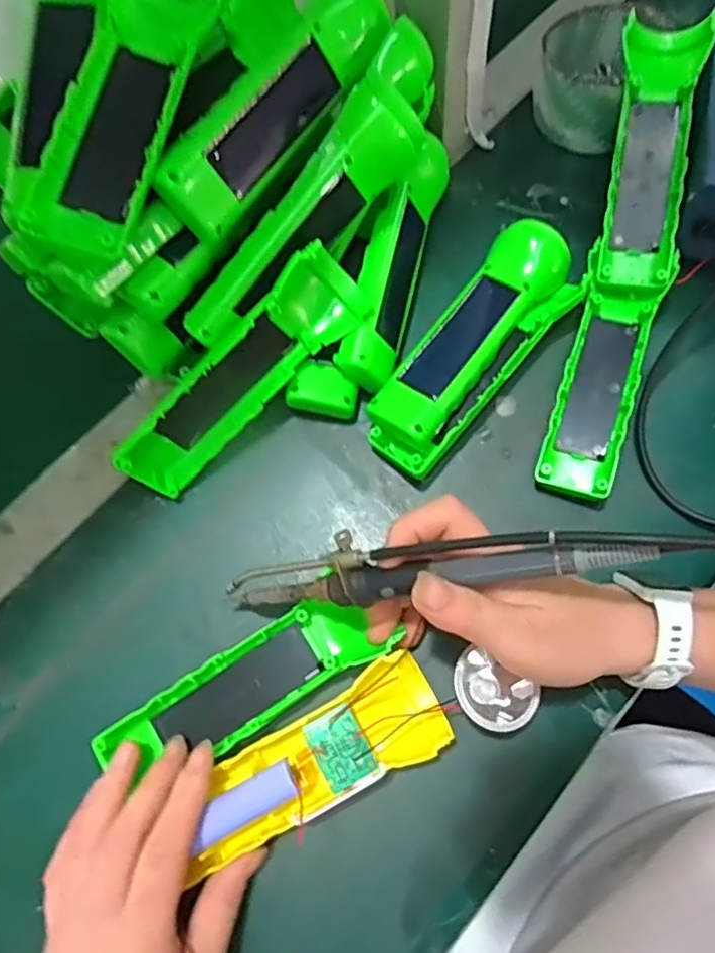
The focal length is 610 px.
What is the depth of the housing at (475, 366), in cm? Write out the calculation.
Edge pixels: (563, 239), (378, 455)
Physical size ≈ 17.3 cm
Size in the image = √((563 - 378)² + (455 - 239)²) = 284 px
Depth = focal length · physical size / size in the image = 610 · 17.3 / 284 = 37.2 cm
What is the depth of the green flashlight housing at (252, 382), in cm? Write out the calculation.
Edge pixels: (133, 480), (344, 270)
Physical size ≈ 16.6 cm
Size in the image = √((344 - 133)² + (480 - 270)²) = 298 px
Depth = focal length · physical size / size in the image = 610 · 16.6 / 298 = 34.0 cm
